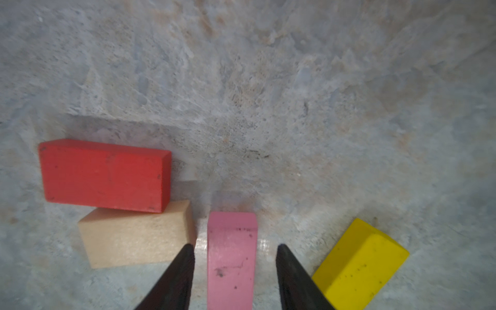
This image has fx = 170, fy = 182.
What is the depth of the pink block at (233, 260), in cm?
10.3
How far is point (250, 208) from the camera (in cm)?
11.4
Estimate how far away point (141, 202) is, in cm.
9.6
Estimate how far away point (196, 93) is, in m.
0.10
